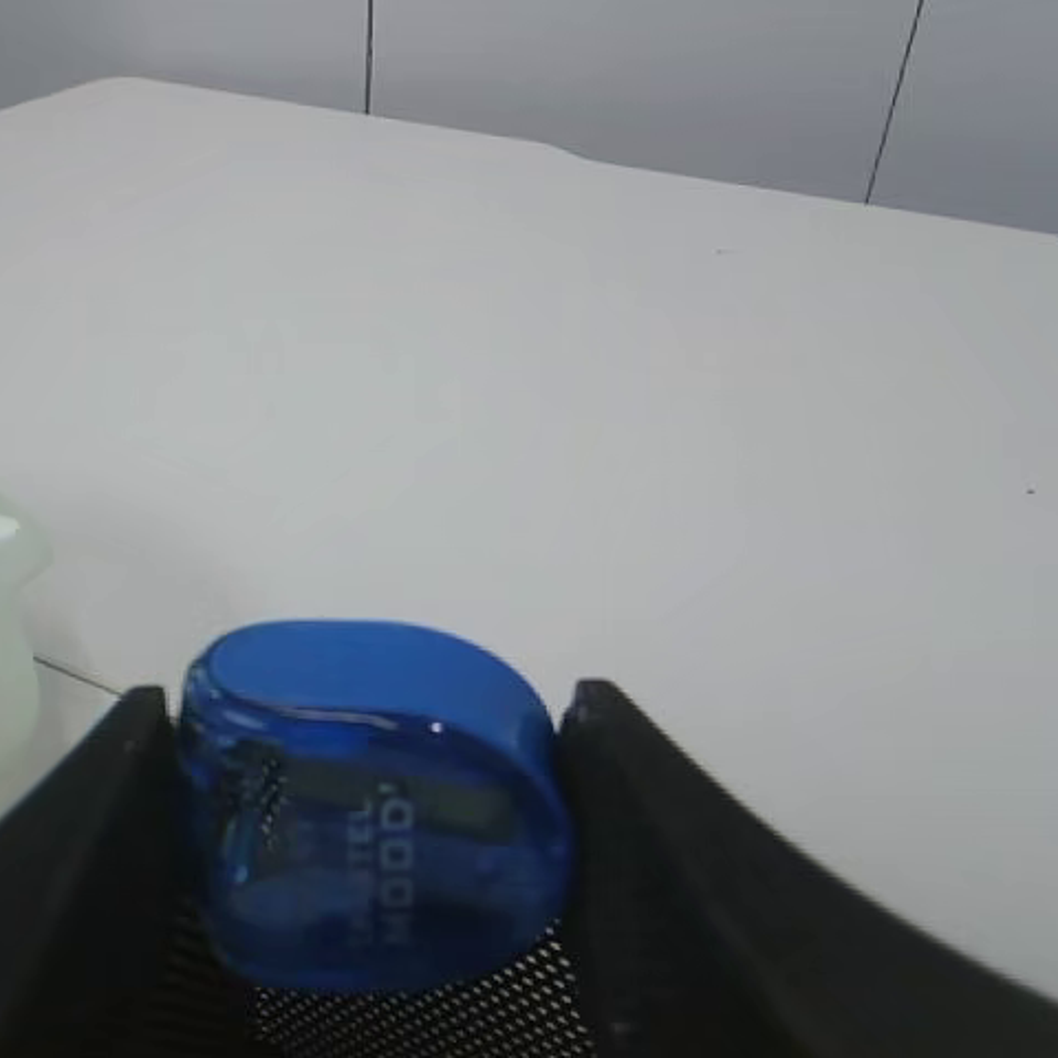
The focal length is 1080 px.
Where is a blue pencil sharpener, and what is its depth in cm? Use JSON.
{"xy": [380, 821], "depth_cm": 10.5}
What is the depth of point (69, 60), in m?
1.038
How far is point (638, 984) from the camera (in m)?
0.091
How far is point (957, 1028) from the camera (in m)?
0.060
